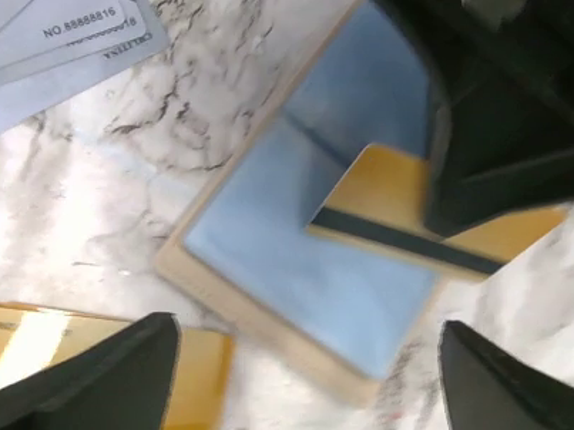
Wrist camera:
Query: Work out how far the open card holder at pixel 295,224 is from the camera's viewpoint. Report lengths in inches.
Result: Roughly 8.7in.
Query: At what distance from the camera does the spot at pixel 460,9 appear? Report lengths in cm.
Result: Around 11.0cm.
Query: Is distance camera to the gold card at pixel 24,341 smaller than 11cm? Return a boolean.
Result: False
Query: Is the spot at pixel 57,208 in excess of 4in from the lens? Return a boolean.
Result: True
